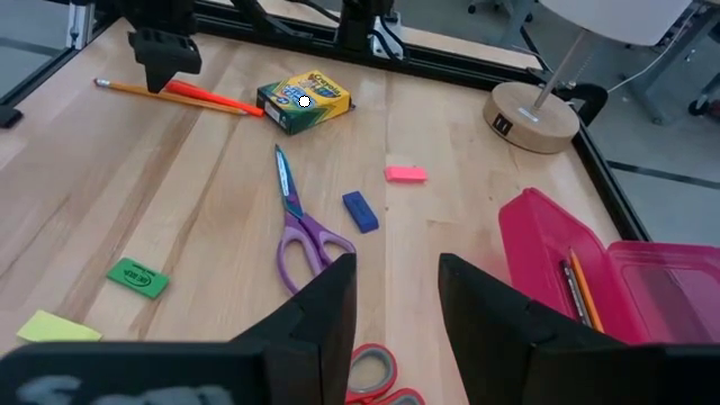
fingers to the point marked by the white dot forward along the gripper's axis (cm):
37.9
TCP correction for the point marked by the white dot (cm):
left: 8.3, up: 1.7
